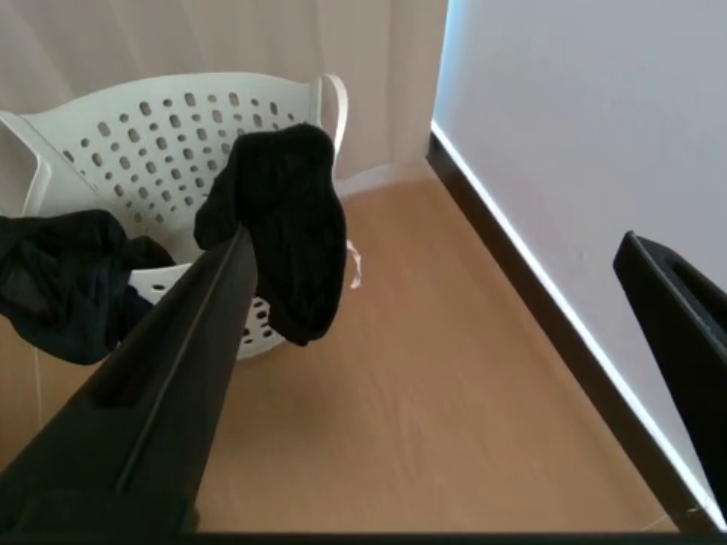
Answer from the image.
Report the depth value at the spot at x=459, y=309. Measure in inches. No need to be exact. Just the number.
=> 35
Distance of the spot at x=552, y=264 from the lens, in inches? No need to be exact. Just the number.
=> 31
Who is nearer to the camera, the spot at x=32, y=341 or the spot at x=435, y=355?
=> spot at x=32, y=341
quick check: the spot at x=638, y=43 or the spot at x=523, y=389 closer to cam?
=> spot at x=638, y=43
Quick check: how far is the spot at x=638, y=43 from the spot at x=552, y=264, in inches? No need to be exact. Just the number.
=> 15
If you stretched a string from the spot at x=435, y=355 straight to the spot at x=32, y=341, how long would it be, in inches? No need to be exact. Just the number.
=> 23
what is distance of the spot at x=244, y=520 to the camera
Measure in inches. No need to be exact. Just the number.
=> 28
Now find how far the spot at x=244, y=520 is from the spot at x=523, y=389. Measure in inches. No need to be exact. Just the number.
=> 19
